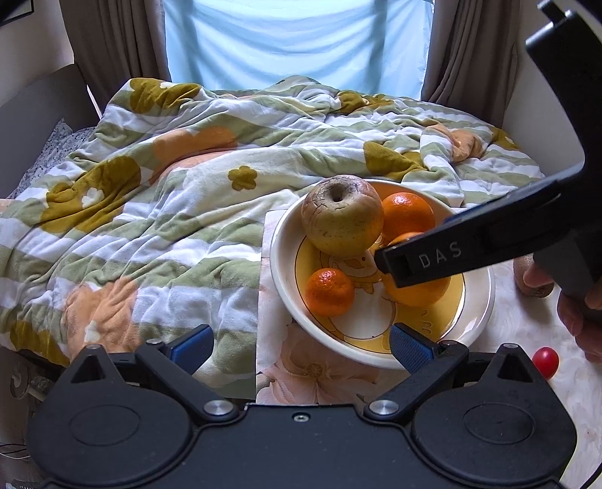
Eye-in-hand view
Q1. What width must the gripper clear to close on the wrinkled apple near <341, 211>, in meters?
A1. around 0.065 meters

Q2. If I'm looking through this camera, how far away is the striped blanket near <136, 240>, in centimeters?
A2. around 51.6 centimeters

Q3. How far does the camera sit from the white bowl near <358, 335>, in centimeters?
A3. around 20.4 centimeters

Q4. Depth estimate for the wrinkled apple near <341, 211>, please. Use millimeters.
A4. around 206 millimeters

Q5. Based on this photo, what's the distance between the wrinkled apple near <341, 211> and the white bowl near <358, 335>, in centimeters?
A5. around 9.4 centimeters

